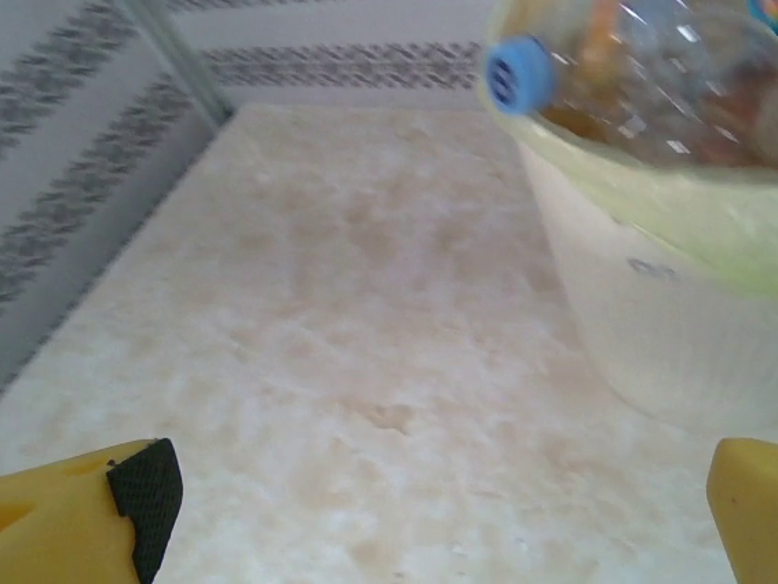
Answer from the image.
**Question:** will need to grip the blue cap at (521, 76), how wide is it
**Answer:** About 3.0 centimeters

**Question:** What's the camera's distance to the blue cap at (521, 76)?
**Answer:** About 22.6 centimeters

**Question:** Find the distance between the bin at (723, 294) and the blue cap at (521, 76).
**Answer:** About 13.6 centimeters

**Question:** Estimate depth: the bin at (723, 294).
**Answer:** About 24.9 centimeters

